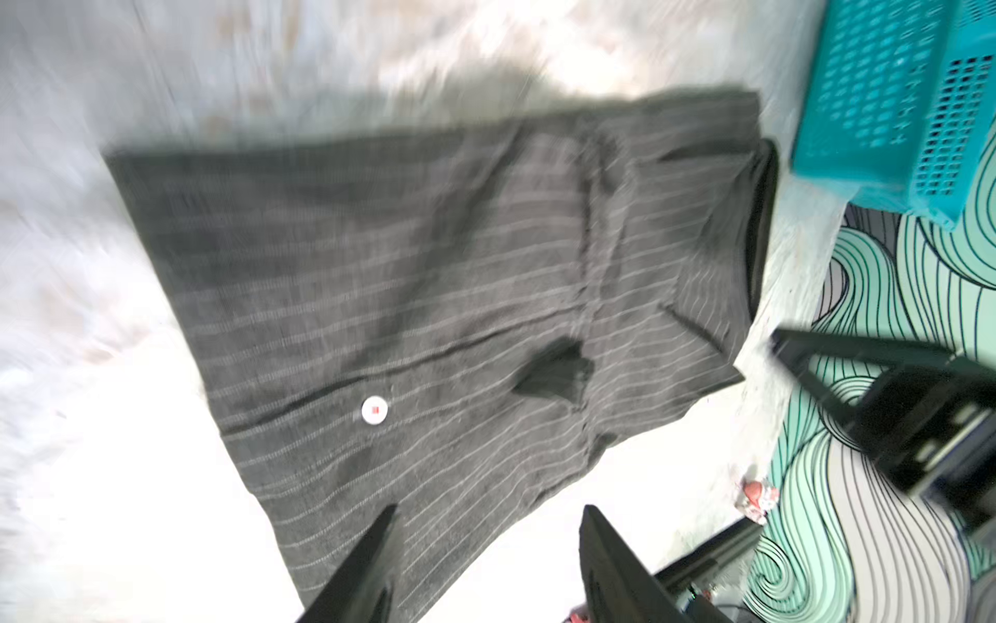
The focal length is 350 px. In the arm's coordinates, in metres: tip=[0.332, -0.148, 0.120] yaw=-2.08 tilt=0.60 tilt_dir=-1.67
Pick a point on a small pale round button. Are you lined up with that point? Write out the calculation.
Small pale round button: pixel (375, 405)
Going straight down, the gripper lands at: (384, 385)
Error right in the picture ≈ -0.005 m
Error up in the picture ≈ -0.008 m
Picture right, in the arm's axes = (cos(yaw), sin(yaw)) = (cos(-2.08), sin(-2.08)) = (-0.487, -0.873)
Picture up, in the arm's axes = (-sin(yaw), cos(yaw)) = (0.873, -0.487)
Move = error right × picture right + error up × picture up = -0.005 × (-0.487, -0.873) + (-0.008) × (0.873, -0.487) = (-0.005, 0.008) m
New position = tip + move = (0.332, -0.148) + (-0.005, 0.008) = (0.327, -0.140) m
Distance to move = √((-0.005)² + 0.008²) = 0.009 m
Lined up (within 0.02 m)? 0.009 < 0.02, so yes
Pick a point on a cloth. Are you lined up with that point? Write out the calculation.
Cloth: pixel (503, 275)
Going straight down, the gripper lands at: (384, 385)
Error right in the picture ≈ 0.069 m
Error up in the picture ≈ 0.047 m
Picture right, in the arm's axes = (cos(yaw), sin(yaw)) = (cos(-2.08), sin(-2.08)) = (-0.487, -0.873)
Picture up, in the arm's axes = (-sin(yaw), cos(yaw)) = (0.873, -0.487)
Move = error right × picture right + error up × picture up = 0.069 × (-0.487, -0.873) + 0.047 × (0.873, -0.487) = (0.007, -0.083) m
New position = tip + move = (0.332, -0.148) + (0.007, -0.083) = (0.339, -0.231) m
Distance to move = √(0.007² + (-0.083)²) = 0.083 m
Lined up (within 0.02 m)? 0.083 ≥ 0.02, so no
